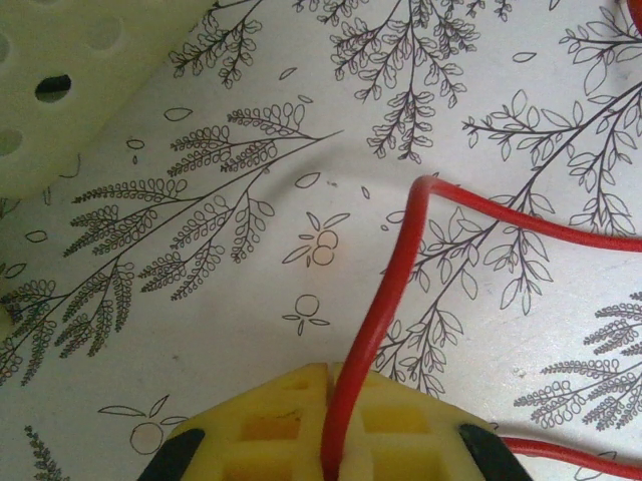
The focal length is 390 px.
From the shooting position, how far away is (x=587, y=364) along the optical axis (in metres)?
0.093

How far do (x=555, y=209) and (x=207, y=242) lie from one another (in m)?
0.086

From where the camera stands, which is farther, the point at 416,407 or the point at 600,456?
the point at 600,456

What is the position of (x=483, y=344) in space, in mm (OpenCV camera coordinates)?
(38, 25, 94)

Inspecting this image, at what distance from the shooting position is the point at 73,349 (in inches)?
3.85

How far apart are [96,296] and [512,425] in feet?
0.352

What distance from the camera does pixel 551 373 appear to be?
9.3 centimetres

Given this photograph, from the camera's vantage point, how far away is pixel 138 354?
97 mm

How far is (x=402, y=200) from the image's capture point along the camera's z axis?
9.6cm

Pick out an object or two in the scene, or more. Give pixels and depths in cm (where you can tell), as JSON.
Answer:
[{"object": "floral table", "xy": [201, 330], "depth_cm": 9.7}, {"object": "red cable", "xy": [399, 263]}]

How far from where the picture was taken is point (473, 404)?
9.4 cm

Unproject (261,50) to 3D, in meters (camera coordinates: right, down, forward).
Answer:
(-0.016, -0.048, 0.098)

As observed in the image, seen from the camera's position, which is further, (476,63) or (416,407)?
(476,63)

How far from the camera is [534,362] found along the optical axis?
94 millimetres

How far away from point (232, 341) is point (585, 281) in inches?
3.43

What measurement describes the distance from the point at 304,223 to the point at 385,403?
0.045m

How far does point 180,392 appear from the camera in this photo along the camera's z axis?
97 millimetres
